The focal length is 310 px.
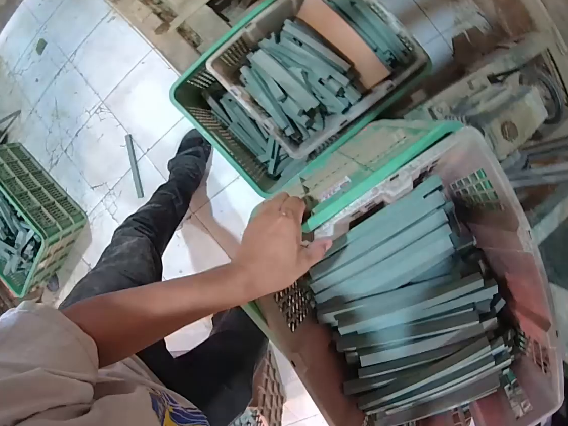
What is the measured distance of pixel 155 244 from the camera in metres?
0.717

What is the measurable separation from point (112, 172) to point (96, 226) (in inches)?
10.06

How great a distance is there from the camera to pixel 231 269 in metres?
0.339

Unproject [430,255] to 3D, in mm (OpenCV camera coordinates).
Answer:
(236, 61, 455)

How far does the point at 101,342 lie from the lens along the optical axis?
0.837 ft

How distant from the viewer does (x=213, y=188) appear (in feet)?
3.607

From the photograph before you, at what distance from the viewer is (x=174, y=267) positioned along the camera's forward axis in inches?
46.92

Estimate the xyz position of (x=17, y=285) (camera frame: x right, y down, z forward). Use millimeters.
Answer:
(-1129, 284, 947)

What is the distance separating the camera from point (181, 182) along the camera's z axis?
3.190ft

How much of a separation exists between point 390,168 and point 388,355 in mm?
306

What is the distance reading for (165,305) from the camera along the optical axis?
0.297m

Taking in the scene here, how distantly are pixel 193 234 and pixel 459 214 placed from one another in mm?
939

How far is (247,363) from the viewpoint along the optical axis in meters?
0.613

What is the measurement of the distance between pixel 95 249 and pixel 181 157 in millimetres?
617

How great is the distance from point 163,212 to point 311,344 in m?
0.566

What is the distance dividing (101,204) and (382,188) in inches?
45.38

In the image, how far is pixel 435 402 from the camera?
0.471 metres

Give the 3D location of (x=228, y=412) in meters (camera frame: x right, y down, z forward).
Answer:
(-0.093, 0.376, 0.497)
